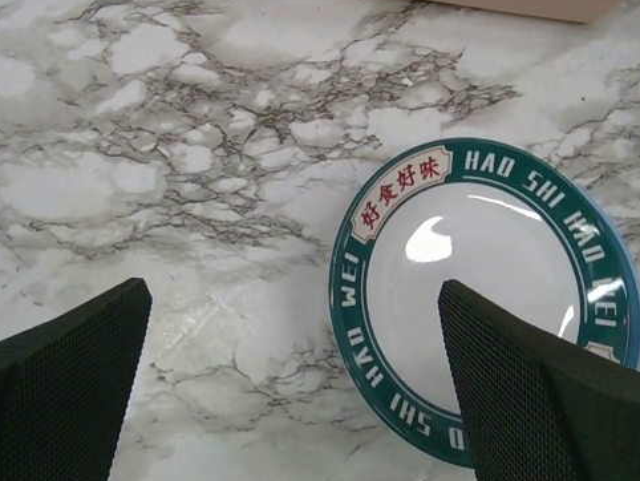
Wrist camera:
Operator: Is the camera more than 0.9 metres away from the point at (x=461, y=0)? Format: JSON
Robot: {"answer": false}
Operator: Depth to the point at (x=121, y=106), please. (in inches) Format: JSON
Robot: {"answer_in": 14.8}
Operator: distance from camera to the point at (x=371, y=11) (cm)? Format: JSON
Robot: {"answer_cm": 41.2}
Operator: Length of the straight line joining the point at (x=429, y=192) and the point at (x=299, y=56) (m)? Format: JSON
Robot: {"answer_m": 0.154}
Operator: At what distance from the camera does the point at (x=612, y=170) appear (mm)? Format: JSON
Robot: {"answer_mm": 399}
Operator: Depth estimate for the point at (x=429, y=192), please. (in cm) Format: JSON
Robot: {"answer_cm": 33.4}
